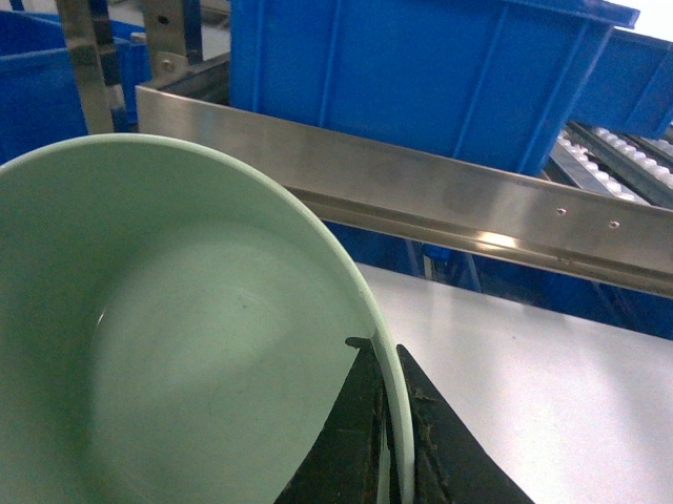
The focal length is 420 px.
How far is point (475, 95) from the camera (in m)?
0.39
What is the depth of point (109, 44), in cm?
50.7
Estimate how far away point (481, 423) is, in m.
0.42
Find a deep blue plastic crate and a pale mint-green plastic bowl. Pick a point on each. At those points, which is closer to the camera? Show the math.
Deep blue plastic crate: pixel (466, 79), depth: about 38.6 cm
Pale mint-green plastic bowl: pixel (181, 305), depth: about 12.3 cm
Compare the depths: 12.3 < 38.6
Answer: pale mint-green plastic bowl
